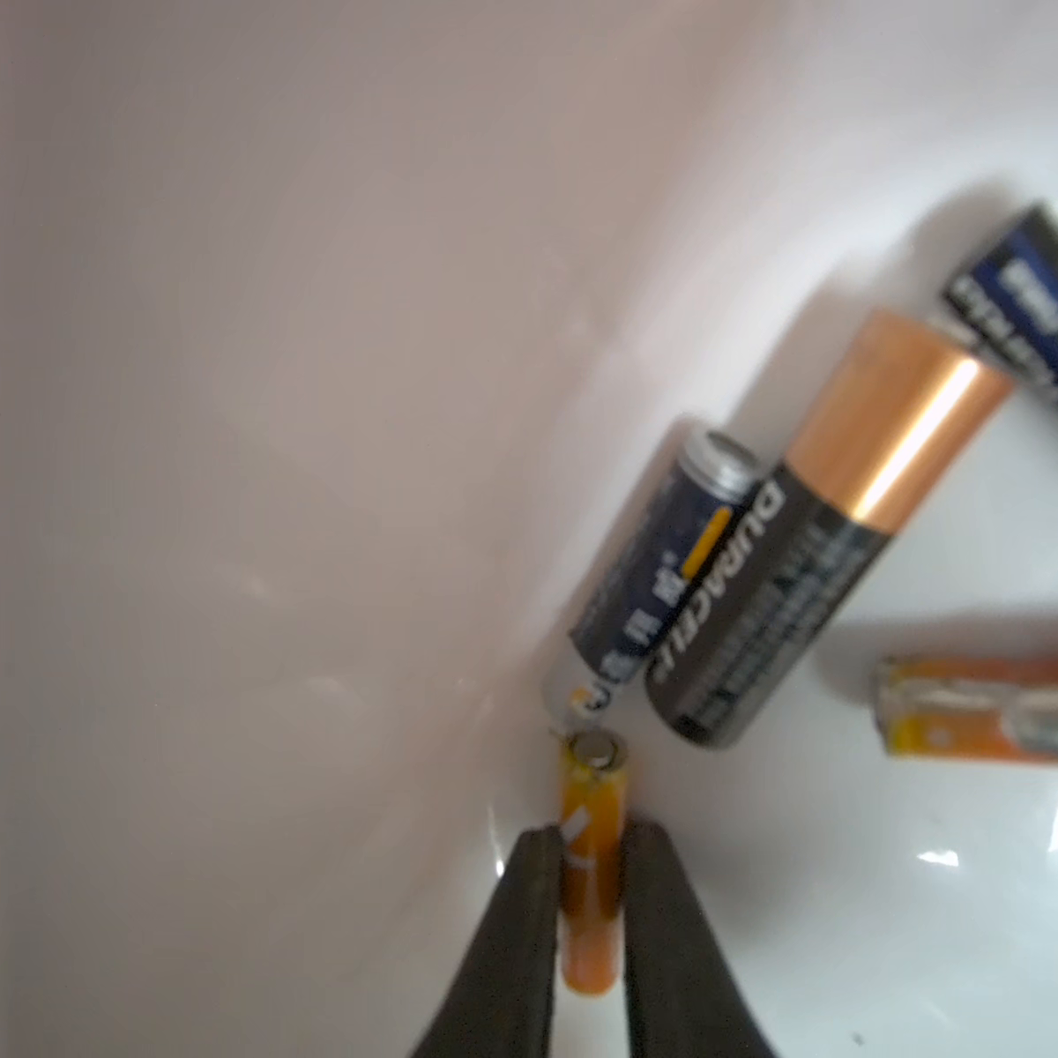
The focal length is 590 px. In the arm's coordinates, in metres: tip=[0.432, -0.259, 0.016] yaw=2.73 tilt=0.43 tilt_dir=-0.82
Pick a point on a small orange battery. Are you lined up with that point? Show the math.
Small orange battery: at (592, 885)
Where the gripper would land: (584, 857)
Error right in the image ≈ 0.004 m
Error up in the image ≈ 0.005 m (measured in the arm's xy plane; from this camera angle, the point appears below the landing spot)
Image right, in the arm's axes = (cos(yaw), sin(yaw)) = (cos(2.73), sin(2.73)) = (-0.916, 0.400)
Image up, in the arm's axes = (-sin(yaw), cos(yaw)) = (-0.400, -0.916)
Move = error right · image right + error up · image up = 0.004 · (-0.916, 0.400) + 0.005 · (-0.400, -0.916) = (-0.006, -0.003) m
New position = tip + move = (0.432, -0.259) + (-0.006, -0.003) = (0.426, -0.262) m
Distance to move = √((-0.006)² + (-0.003)²) = 0.007 m
Lined up (within 0.02 m)? 0.007 < 0.02, so yes
